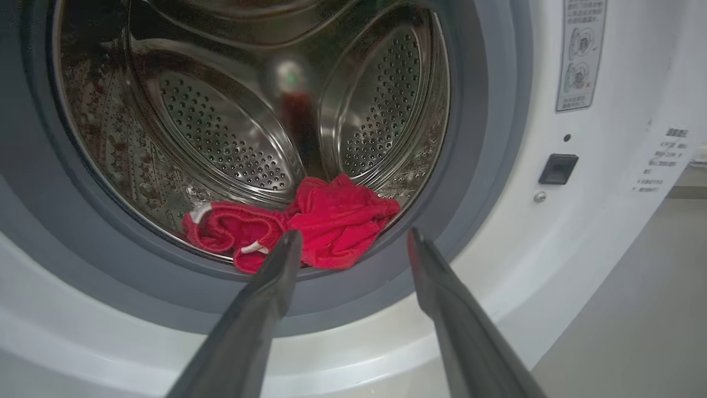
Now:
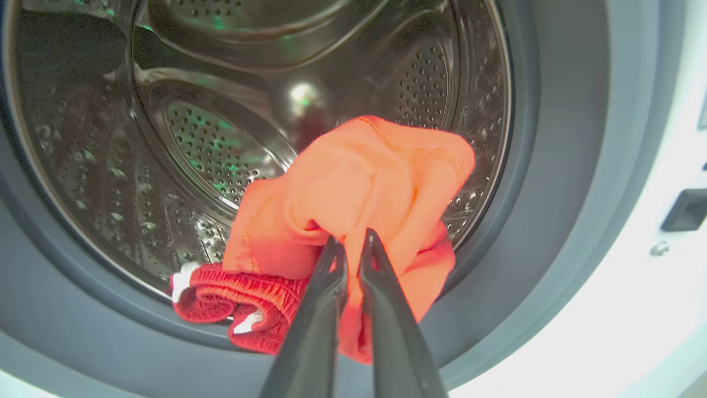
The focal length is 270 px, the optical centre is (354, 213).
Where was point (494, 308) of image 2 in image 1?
[452, 236]
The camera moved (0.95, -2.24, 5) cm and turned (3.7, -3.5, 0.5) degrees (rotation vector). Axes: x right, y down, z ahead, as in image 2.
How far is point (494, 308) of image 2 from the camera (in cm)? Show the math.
Same point in image 1: (452, 236)
Lens distortion: small
Corrected for the turn = (452, 236) rotated by (-3.7, 3.5, -0.5) degrees = (472, 254)
Parallax in y = 254 − 308 = -54 px
Pixels from centre = 254 − 213 = 41 px
Depth = (focal length × move down − pixels from centre × move ahead) ÷ parallax = (270 × (-2.24) − 41 × 5) ÷ (-54) = (-604.8 − 205) ÷ (-54) = -809.8 ÷ (-54) = 15.0 cm
